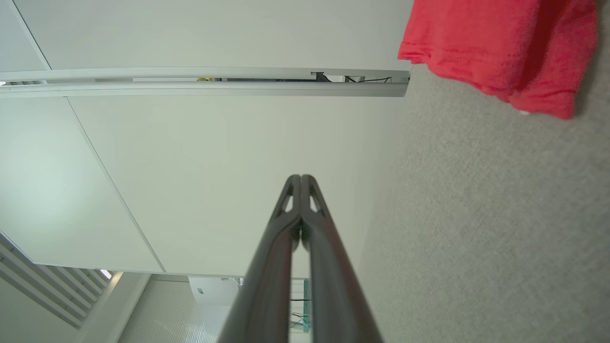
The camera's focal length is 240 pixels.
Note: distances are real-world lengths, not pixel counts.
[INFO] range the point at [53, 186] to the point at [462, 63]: 1296 millimetres
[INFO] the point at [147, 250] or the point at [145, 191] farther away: the point at [147, 250]
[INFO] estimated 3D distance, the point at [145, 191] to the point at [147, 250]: 424 millimetres
